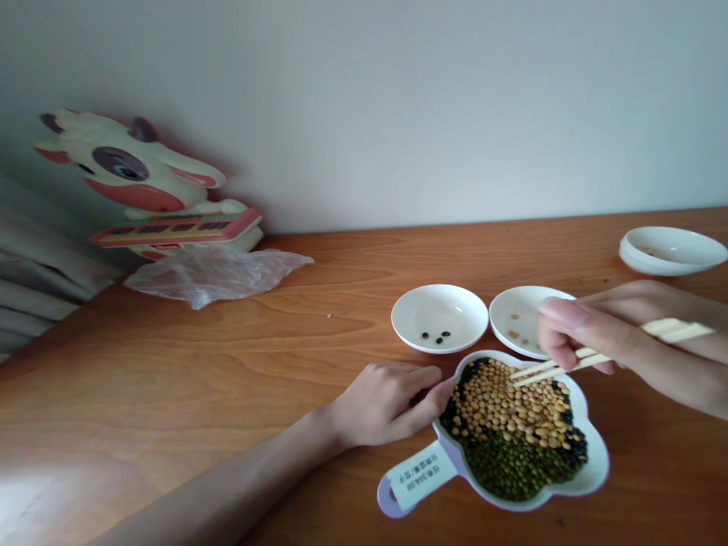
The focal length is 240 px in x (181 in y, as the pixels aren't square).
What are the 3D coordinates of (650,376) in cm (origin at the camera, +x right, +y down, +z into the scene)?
(11.5, 5.6, 7.1)

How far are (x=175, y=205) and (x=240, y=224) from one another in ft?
0.386

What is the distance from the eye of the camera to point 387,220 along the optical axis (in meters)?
1.168

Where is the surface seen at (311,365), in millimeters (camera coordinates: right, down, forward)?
(-64, 158, 327)

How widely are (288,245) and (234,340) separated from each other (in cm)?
28.2

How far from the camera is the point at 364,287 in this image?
41.3 cm

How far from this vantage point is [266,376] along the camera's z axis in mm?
331

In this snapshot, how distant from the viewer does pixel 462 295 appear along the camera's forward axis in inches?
11.53

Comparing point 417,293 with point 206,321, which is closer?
point 417,293

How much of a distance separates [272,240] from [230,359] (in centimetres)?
35.3

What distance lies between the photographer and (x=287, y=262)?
480mm

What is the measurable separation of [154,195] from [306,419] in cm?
54.8

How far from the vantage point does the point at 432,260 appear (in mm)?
424

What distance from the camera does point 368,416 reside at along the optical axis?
21.5 cm

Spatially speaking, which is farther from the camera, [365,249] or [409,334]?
[365,249]

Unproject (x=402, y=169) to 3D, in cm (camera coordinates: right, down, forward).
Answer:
(18.4, -64.3, 109.6)

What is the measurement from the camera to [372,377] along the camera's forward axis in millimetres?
243

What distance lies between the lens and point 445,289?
30.0 cm

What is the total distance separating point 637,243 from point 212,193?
773 millimetres

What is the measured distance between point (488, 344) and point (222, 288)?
0.448 meters

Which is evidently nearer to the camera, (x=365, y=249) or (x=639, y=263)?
(x=639, y=263)
